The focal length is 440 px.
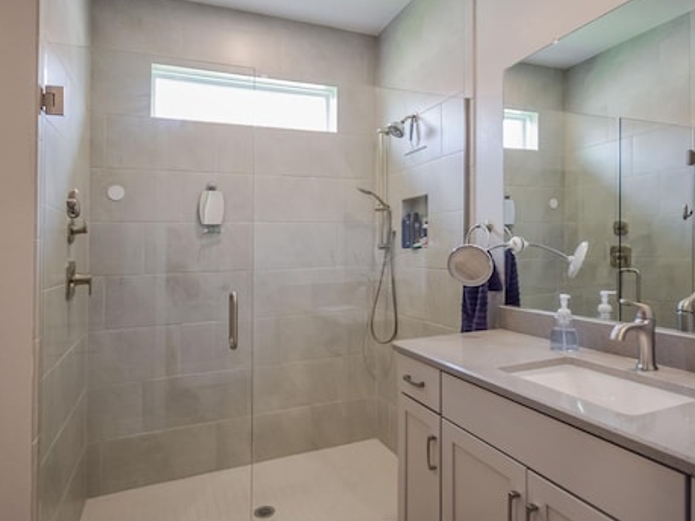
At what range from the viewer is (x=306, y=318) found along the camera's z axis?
2682 millimetres

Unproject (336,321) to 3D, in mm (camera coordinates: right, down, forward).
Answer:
(-60, 385, 2748)

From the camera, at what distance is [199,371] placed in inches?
95.5

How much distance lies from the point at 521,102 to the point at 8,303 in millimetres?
2064

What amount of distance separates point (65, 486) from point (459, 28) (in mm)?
2784

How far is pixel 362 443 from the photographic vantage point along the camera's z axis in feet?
9.18

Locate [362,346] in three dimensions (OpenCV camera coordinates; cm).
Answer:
(10, 55, 280)

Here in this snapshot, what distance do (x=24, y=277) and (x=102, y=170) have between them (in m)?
0.96

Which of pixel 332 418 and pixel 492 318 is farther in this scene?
pixel 332 418

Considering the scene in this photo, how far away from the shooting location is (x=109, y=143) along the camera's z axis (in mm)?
2240

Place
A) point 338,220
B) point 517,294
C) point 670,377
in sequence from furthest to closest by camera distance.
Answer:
point 338,220, point 517,294, point 670,377

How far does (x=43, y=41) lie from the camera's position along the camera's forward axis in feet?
4.86

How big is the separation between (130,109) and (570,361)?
2.31m

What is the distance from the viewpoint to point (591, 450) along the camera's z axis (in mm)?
904

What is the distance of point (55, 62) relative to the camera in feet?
5.40

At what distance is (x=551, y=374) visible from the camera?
1.41 meters

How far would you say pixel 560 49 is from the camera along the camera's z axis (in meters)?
1.67

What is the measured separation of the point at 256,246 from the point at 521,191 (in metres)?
1.43

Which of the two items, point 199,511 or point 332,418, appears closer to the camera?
point 199,511

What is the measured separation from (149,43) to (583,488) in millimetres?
2937

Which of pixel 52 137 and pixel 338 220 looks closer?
pixel 52 137

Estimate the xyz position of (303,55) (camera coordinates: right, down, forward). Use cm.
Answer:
(-28, -135, 287)

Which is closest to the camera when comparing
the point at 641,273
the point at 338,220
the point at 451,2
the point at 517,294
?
the point at 641,273
